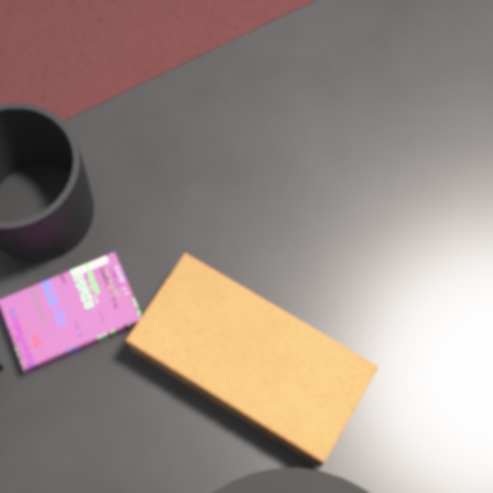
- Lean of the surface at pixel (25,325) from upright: 90 degrees
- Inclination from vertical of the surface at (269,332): 90 degrees
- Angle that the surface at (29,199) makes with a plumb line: 90 degrees
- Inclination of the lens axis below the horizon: 70 degrees
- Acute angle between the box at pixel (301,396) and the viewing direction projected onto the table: 59 degrees
